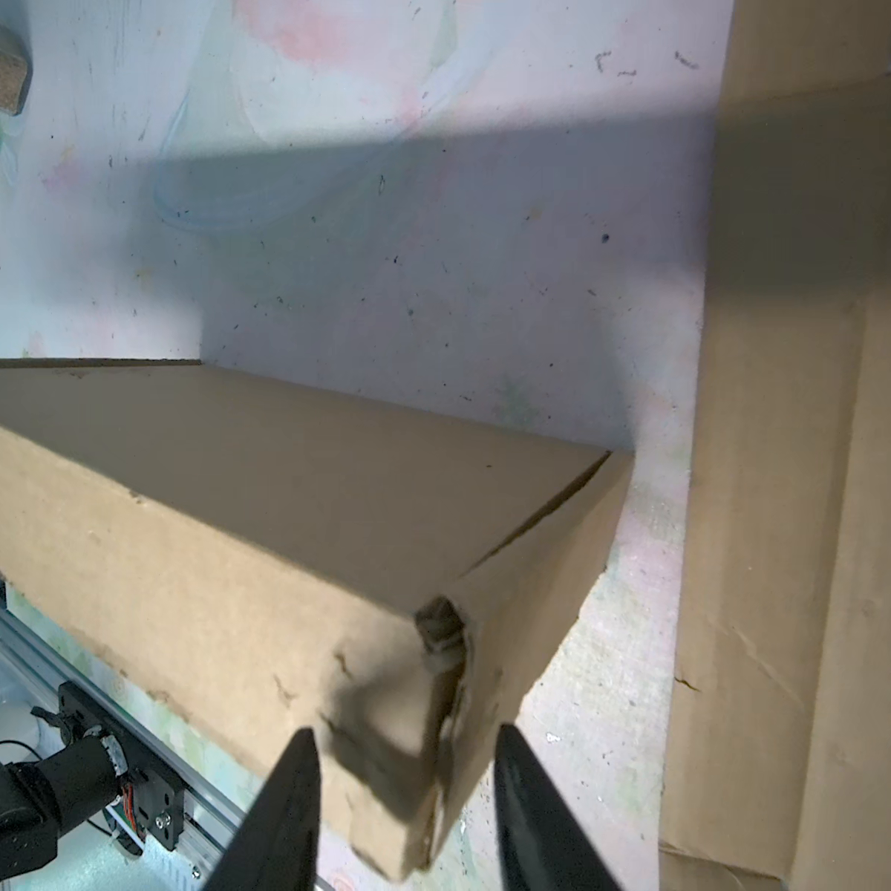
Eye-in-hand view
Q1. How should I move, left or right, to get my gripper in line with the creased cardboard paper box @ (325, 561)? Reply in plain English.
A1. To line up with the creased cardboard paper box @ (325, 561), the gripper must shift left.

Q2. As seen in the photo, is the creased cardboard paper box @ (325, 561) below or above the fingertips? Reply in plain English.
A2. The creased cardboard paper box @ (325, 561) appears above the fingertips in the photo.

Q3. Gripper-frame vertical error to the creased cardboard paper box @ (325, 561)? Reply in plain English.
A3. The up/down offset of the creased cardboard paper box @ (325, 561) from the tool axis, in the end effector's frame, is 0.029 meters up.

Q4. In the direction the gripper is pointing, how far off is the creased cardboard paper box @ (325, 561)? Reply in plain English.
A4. Along the tool axis, the creased cardboard paper box @ (325, 561) sits beyond the tool tip by 0.017 meters.

